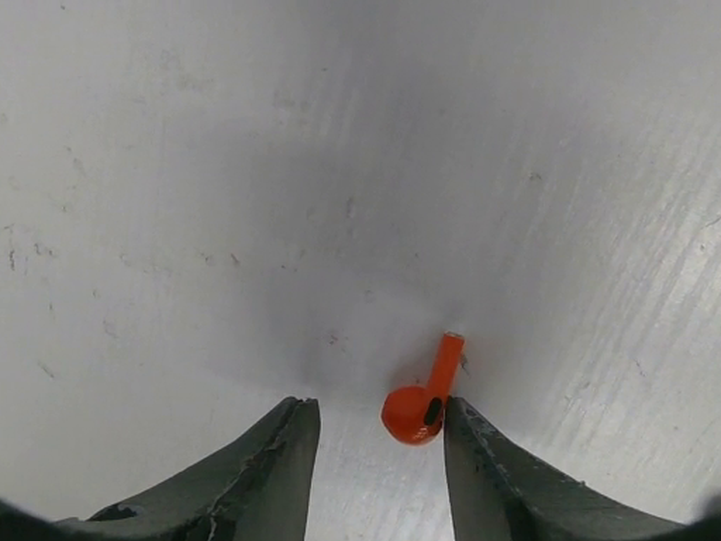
Please find the distance between the tiny red stemmed plastic earbud @ (414,407) and the gripper's fingertips. (in centimeters)
approximately 1.0 cm
